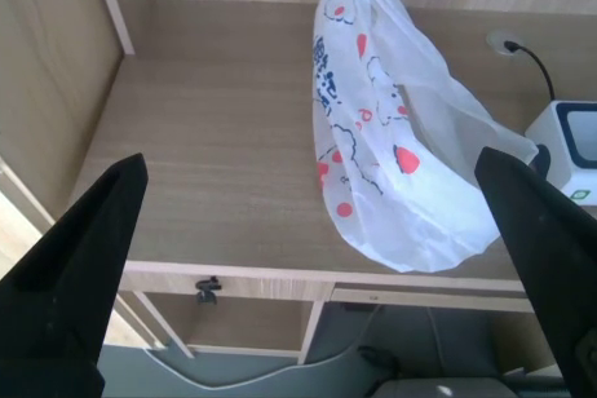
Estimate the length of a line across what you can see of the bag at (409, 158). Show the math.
Real size ≈ 29.1 cm
Edge pixels: (313, 50), (487, 245)
Size in the image = √((487 - 313)² + (245 - 50)²) = 261 px
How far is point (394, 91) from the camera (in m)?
0.410
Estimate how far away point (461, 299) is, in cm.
55.3
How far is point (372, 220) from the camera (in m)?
0.435
